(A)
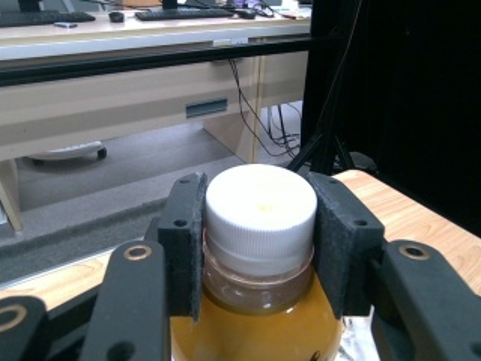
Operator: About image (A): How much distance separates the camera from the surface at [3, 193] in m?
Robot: 1.19 meters
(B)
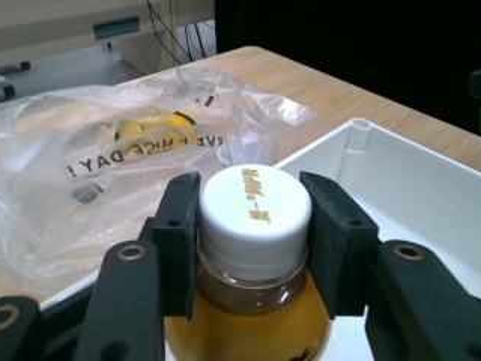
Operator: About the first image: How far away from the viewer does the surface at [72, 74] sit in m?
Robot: 0.84 meters
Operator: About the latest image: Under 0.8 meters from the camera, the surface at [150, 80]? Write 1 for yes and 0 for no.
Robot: 1
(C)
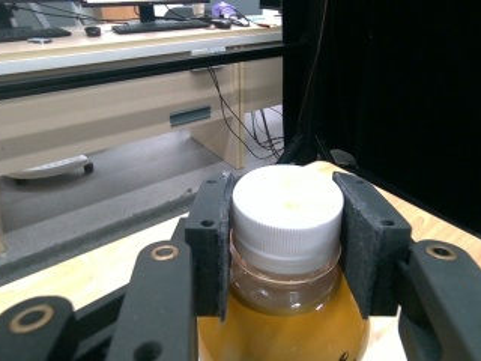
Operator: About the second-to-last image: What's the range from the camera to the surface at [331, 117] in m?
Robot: 0.47 meters
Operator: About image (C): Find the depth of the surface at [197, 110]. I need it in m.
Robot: 1.56 meters
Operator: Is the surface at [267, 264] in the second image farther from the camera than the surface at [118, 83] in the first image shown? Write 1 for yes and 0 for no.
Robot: 0
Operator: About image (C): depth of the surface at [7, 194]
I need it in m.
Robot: 1.68 meters
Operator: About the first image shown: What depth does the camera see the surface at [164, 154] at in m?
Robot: 1.88 meters
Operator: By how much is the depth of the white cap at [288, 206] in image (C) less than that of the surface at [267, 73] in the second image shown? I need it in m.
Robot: 0.49 meters
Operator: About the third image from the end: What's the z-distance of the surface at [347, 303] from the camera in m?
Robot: 0.07 meters
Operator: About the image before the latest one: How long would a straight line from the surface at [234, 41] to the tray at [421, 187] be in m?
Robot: 1.33 meters
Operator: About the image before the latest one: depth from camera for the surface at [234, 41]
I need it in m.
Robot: 1.45 meters
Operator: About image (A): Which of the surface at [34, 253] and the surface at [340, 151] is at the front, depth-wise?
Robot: the surface at [34, 253]
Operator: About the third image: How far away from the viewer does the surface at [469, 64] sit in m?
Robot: 1.11 meters
